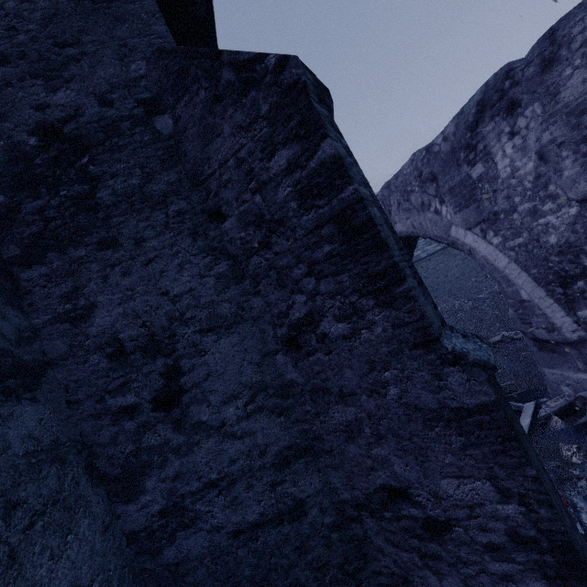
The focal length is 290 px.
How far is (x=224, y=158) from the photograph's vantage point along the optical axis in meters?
2.87

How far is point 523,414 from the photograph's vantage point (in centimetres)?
418

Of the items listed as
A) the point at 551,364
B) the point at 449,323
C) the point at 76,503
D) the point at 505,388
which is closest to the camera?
the point at 76,503

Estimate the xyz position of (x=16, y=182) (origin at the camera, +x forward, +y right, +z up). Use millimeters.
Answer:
(2904, -2745, 1103)

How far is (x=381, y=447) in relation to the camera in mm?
2611

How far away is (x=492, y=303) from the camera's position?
445 inches

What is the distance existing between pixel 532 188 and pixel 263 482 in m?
4.47

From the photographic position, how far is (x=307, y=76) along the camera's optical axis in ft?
8.01

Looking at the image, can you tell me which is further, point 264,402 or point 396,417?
point 264,402

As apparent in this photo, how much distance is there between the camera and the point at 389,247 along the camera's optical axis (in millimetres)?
2326

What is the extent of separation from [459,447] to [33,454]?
127 inches

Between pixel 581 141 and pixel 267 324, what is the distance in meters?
3.57

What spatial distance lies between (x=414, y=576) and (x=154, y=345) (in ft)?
10.6

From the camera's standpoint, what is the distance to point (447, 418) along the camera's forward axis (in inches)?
91.3

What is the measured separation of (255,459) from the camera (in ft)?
9.43

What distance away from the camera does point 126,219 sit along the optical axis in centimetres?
299

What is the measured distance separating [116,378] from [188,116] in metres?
2.69

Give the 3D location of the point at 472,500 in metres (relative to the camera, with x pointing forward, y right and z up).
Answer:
(2.33, 1.42, -1.64)

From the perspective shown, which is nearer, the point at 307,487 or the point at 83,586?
the point at 83,586

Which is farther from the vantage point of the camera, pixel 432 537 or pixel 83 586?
pixel 432 537

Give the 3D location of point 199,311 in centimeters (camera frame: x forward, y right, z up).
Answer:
(297, -95, -18)

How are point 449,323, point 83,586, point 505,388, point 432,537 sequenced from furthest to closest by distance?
point 449,323 > point 505,388 > point 432,537 > point 83,586

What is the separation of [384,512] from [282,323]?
77.7 inches
